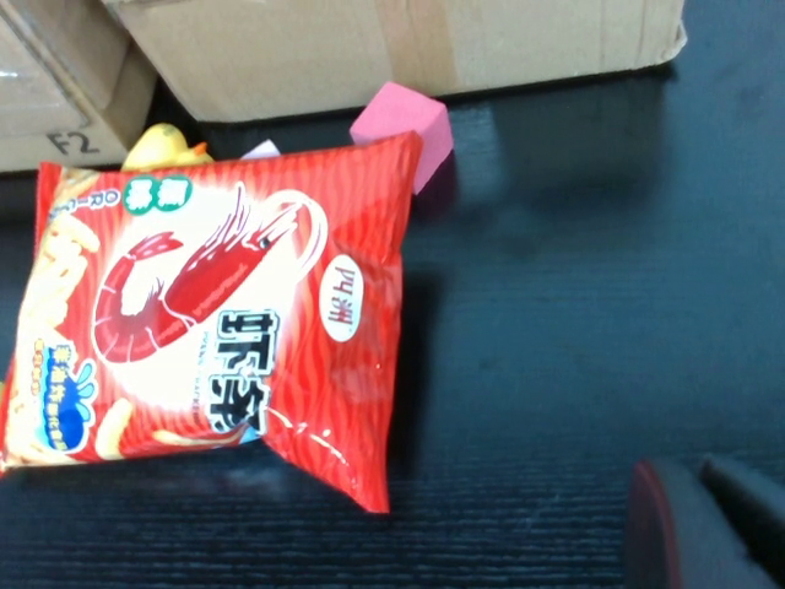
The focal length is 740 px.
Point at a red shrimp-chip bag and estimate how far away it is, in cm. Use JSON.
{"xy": [211, 306], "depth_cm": 30.6}
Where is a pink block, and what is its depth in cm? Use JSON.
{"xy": [399, 109], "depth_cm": 38.1}
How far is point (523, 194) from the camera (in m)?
0.38
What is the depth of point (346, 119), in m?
0.43
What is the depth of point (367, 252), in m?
0.31
